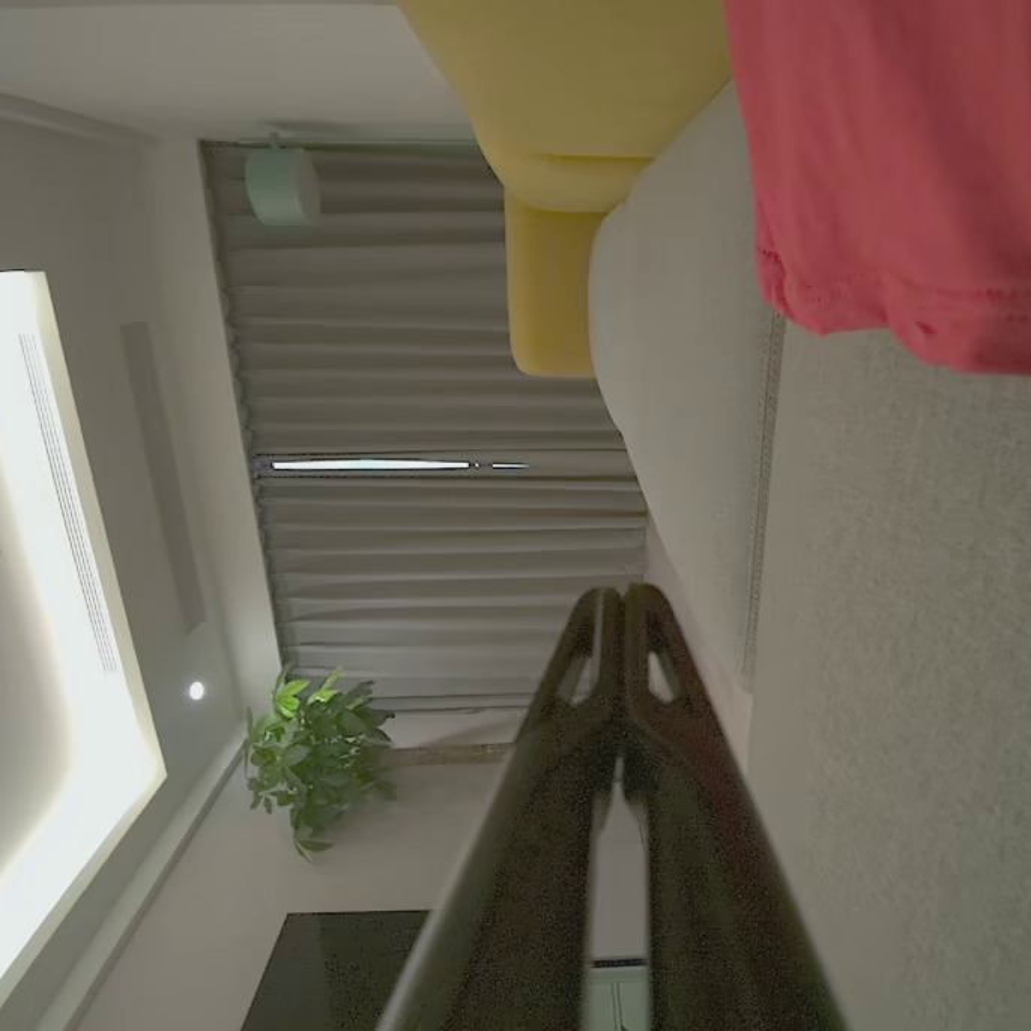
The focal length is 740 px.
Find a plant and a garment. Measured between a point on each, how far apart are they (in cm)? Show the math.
Plant: at (316, 740), depth ≈ 348.2 cm
Garment: at (964, 131), depth ≈ 14.0 cm
Difference across the image ≈ 177.0 cm
Depth difference = 348.2 - 14.0 = 334.2 cm
Straight-line distance = √(difference across the image² + depth difference²) = √(177.0² + 334.2²) = 378.2 cm
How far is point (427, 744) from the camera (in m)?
3.858
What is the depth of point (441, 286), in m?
3.499
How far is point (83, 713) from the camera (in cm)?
281.6
